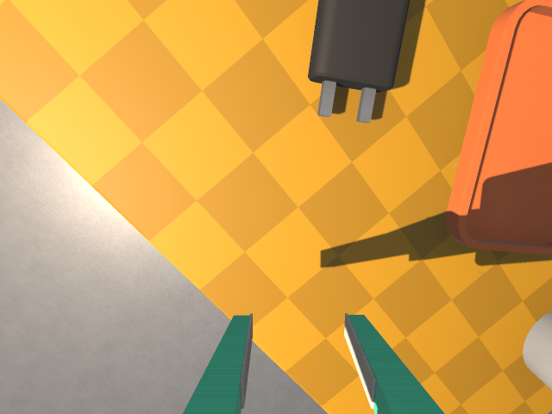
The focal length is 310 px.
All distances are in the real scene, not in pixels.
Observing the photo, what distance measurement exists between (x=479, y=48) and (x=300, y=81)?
107 mm

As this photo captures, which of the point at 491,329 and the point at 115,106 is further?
the point at 491,329

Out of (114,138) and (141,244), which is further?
(141,244)

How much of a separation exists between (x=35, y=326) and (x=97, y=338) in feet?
0.560

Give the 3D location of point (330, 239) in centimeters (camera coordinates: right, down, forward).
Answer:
(3.3, 2.0, 19.1)

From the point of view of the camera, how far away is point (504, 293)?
0.221m

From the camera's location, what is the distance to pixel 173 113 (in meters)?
0.161

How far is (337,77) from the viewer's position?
0.151 m

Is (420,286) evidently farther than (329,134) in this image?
Yes

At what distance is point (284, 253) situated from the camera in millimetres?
188

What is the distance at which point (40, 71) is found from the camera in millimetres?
148

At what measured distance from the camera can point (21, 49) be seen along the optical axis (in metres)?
0.145

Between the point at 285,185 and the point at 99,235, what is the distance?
0.864 metres

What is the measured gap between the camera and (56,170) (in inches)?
32.43

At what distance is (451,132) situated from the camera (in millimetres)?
188

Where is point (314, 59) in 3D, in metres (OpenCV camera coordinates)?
(0.019, -0.072, 0.153)

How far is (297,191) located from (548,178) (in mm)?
165

